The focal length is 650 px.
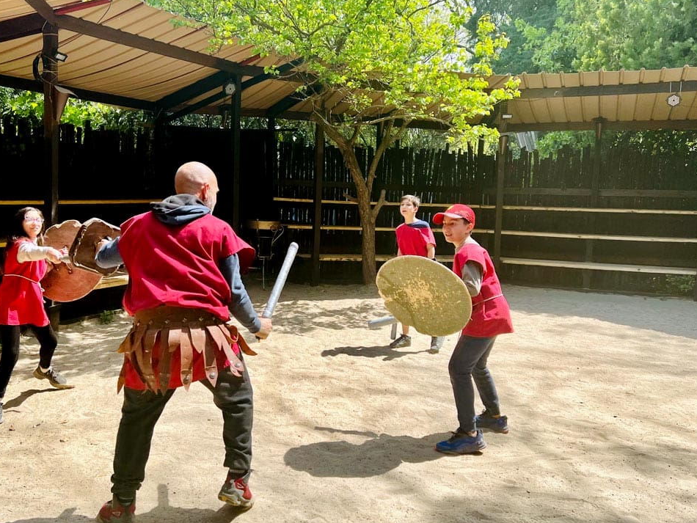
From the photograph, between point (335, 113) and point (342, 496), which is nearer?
point (342, 496)

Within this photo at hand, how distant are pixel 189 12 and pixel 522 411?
617 centimetres

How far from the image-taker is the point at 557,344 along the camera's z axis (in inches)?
286

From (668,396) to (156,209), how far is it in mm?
4561

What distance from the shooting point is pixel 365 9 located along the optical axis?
7.88 meters

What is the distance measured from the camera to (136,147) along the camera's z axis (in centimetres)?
1030

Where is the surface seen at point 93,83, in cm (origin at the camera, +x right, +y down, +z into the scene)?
(-370, -259, 923)

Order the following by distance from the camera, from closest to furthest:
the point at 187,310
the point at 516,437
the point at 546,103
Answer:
the point at 187,310
the point at 516,437
the point at 546,103

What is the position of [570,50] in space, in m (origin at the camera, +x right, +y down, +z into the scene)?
(6.75, -6.42, 20.16)

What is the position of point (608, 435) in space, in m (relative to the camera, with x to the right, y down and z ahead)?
(1.78, 1.19, 4.57)

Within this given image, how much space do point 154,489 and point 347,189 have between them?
8.68 meters

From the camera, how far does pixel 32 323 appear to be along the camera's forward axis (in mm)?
4581

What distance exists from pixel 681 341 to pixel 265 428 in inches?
208

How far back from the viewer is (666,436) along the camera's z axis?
4561 mm

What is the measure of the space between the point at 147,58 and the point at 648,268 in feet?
27.9

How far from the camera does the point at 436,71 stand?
8602 mm

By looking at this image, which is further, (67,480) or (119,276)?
(119,276)

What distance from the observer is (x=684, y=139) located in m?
12.6

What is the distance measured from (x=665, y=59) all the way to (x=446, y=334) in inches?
506

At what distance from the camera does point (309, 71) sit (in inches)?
342

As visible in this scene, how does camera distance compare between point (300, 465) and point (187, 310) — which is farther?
point (300, 465)

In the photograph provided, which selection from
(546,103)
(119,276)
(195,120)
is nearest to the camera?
(119,276)

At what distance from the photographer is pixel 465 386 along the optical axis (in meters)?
4.10
